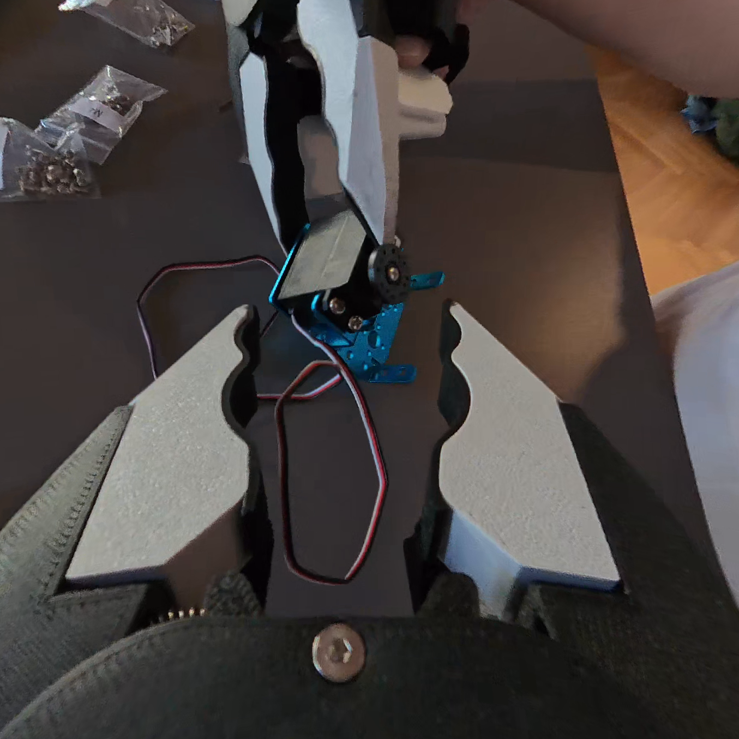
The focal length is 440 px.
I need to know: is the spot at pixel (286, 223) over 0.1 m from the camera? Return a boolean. true
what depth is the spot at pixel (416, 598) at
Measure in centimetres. It's about 17.7 cm away.
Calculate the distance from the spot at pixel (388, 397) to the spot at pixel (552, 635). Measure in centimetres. Somewhere around 14.7 cm.
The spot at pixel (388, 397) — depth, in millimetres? The camera is 203 mm from the spot at pixel (388, 397).
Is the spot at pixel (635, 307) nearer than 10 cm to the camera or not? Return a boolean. false
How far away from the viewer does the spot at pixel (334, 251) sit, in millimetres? Roughly 160 mm from the viewpoint.
